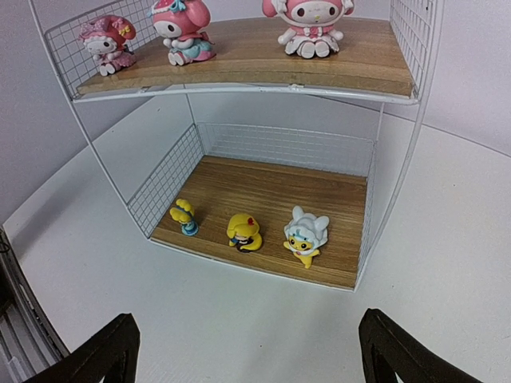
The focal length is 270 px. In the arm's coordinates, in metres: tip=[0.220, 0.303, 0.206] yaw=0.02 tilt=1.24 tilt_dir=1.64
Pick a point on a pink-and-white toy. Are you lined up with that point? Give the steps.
Pink-and-white toy: at (178, 19)
Where the gripper would land if lowered straight down: (278, 378)
Error right in the picture ≈ -0.035 m
Error up in the picture ≈ 0.166 m
Picture right, in the arm's axes = (cos(yaw), sin(yaw)) = (cos(0.02), sin(0.02)) = (1.000, 0.020)
Picture up, in the arm's axes = (-sin(yaw), cos(yaw)) = (-0.020, 1.000)
Move = error right × picture right + error up × picture up = -0.035 × (1.000, 0.020) + 0.166 × (-0.020, 1.000) = (-0.038, 0.165) m
New position = tip + move = (0.220, 0.303) + (-0.038, 0.165) = (0.182, 0.468) m
Distance to move = √((-0.038)² + 0.165²) = 0.169 m
Lined up (within 0.02 m)? 0.169 ≥ 0.02, so no
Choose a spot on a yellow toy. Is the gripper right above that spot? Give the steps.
Yellow toy: at (243, 227)
Where the gripper would land if lowered straight down: (278, 378)
Error right in the picture ≈ -0.025 m
Error up in the picture ≈ 0.160 m
Picture right, in the arm's axes = (cos(yaw), sin(yaw)) = (cos(0.02), sin(0.02)) = (1.000, 0.020)
Picture up, in the arm's axes = (-sin(yaw), cos(yaw)) = (-0.020, 1.000)
Move = error right × picture right + error up × picture up = -0.025 × (1.000, 0.020) + 0.160 × (-0.020, 1.000) = (-0.028, 0.160) m
New position = tip + move = (0.220, 0.303) + (-0.028, 0.160) = (0.192, 0.463) m
Distance to move = √((-0.028)² + 0.160²) = 0.162 m
Lined up (within 0.02 m)? 0.162 ≥ 0.02, so no
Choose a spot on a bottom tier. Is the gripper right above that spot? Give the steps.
Bottom tier: at (222, 187)
Where the gripper would land if lowered straight down: (278, 378)
Error right in the picture ≈ -0.068 m
Error up in the picture ≈ 0.280 m
Picture right, in the arm's axes = (cos(yaw), sin(yaw)) = (cos(0.02), sin(0.02)) = (1.000, 0.020)
Picture up, in the arm's axes = (-sin(yaw), cos(yaw)) = (-0.020, 1.000)
Move = error right × picture right + error up × picture up = -0.068 × (1.000, 0.020) + 0.280 × (-0.020, 1.000) = (-0.074, 0.279) m
New position = tip + move = (0.220, 0.303) + (-0.074, 0.279) = (0.146, 0.582) m
Distance to move = √((-0.074)² + 0.279²) = 0.289 m
Lined up (within 0.02 m)? 0.289 ≥ 0.02, so no
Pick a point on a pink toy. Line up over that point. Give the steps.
Pink toy: at (104, 35)
Where the gripper would land if lowered straight down: (278, 378)
Error right in the picture ≈ -0.113 m
Error up in the picture ≈ 0.203 m
Picture right, in the arm's axes = (cos(yaw), sin(yaw)) = (cos(0.02), sin(0.02)) = (1.000, 0.020)
Picture up, in the arm's axes = (-sin(yaw), cos(yaw)) = (-0.020, 1.000)
Move = error right × picture right + error up × picture up = -0.113 × (1.000, 0.020) + 0.203 × (-0.020, 1.000) = (-0.117, 0.201) m
New position = tip + move = (0.220, 0.303) + (-0.117, 0.201) = (0.103, 0.504) m
Distance to move = √((-0.117)² + 0.201²) = 0.233 m
Already lined up (within 0.02 m)? 0.233 ≥ 0.02, so no
